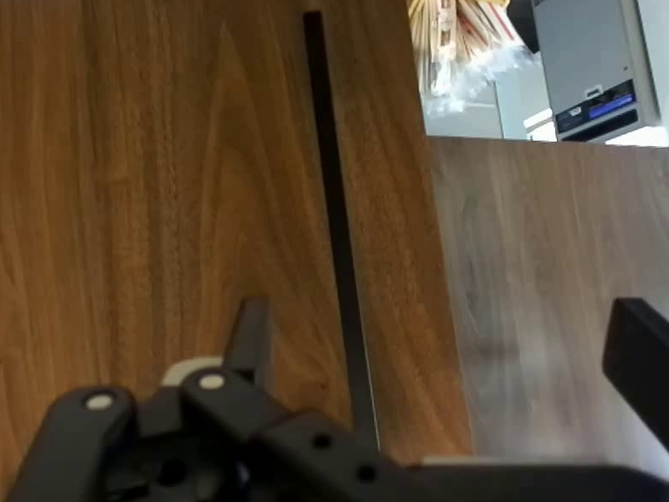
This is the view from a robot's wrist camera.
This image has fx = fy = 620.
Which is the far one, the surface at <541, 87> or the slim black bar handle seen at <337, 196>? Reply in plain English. The surface at <541, 87> is farther.
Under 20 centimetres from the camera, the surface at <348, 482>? Yes.
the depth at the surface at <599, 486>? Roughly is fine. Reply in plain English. That's 9 centimetres.
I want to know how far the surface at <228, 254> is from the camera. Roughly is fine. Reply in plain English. Close to 30 centimetres.
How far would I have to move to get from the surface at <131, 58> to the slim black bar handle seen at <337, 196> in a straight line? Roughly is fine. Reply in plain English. My estimate is 14 centimetres.
